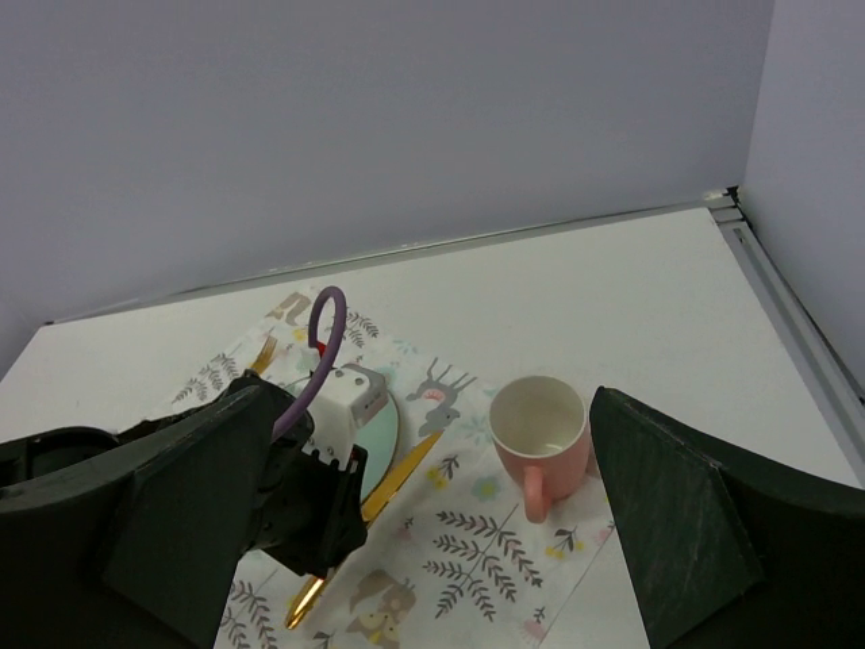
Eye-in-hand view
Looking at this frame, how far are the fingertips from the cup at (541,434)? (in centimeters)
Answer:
38.3 centimetres
